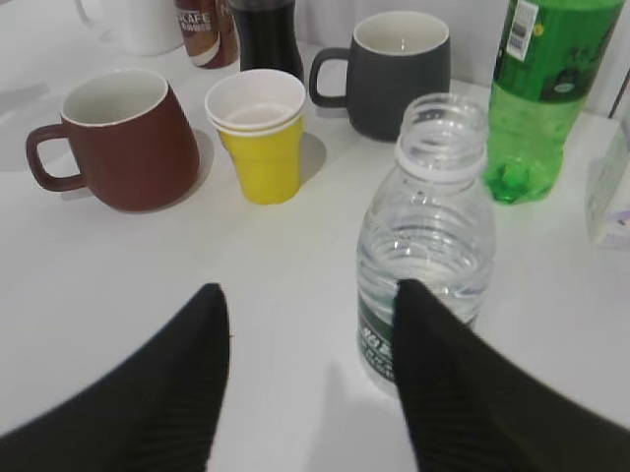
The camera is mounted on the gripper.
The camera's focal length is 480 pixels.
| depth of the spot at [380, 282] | 20.4 cm |
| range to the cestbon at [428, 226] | 18.8 cm |
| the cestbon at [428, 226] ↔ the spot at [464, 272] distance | 2.6 cm |
